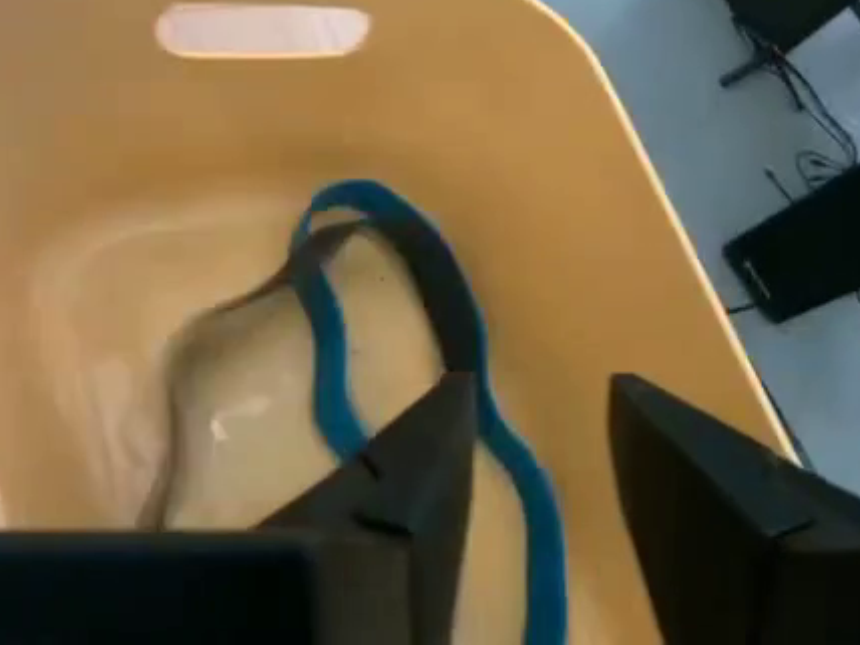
Measured along the approach axis, the fingertips are short of the bin at pixel (103, 165) by 5.1 cm.
For alignment with the bin at pixel (103, 165), the direction of travel is left.
Seen from the hand camera, aiming at the bin at pixel (103, 165) calls for a shift up.
